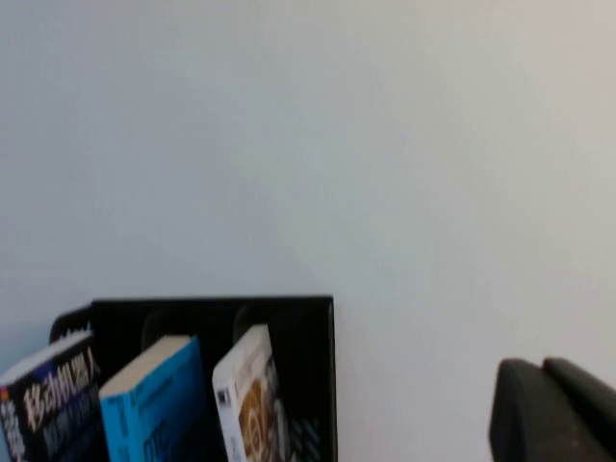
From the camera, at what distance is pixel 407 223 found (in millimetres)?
570

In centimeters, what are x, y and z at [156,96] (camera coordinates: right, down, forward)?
(-14.9, -14.6, 58.2)

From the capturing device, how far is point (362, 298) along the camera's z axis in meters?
0.580

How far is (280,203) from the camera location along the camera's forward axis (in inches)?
23.18

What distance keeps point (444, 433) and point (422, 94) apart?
0.332 m

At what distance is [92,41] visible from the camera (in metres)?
0.580

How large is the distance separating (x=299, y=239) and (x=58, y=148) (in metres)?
0.262

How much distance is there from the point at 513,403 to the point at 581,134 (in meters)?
0.496

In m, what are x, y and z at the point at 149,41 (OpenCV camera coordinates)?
(-0.152, -0.196, 0.571)

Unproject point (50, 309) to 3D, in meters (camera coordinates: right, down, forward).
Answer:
(-0.266, 0.068, 0.612)

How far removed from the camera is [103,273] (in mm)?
606

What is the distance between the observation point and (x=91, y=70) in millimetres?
584

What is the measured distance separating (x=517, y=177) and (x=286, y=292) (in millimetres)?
248

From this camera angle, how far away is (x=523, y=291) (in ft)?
1.839

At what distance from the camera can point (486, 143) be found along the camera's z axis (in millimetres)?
551

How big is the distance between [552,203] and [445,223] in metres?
0.098

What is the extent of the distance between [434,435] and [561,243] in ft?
0.737

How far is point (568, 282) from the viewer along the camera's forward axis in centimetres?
55.5
